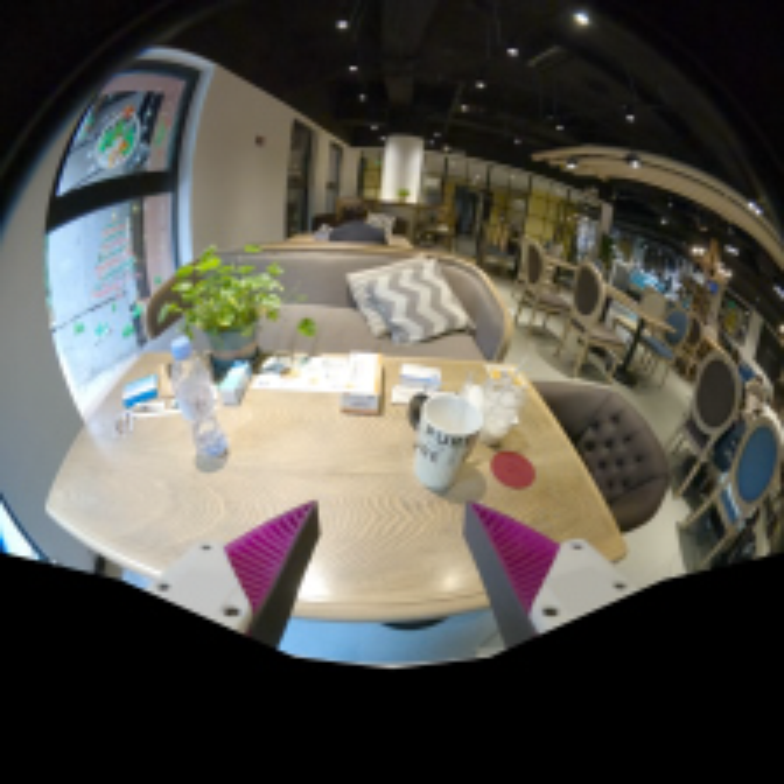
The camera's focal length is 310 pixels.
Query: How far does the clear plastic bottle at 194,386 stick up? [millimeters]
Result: 207mm
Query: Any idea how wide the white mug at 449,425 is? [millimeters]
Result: 79mm
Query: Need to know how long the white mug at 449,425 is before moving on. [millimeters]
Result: 148mm
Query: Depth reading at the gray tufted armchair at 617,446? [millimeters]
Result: 797mm
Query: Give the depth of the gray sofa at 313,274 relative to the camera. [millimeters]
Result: 1518mm
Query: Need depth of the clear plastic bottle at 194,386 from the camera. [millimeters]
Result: 381mm
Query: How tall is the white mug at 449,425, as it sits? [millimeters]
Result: 130mm
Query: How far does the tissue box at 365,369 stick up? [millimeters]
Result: 50mm
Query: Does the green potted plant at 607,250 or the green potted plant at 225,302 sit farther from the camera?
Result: the green potted plant at 607,250
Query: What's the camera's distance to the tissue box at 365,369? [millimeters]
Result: 651mm
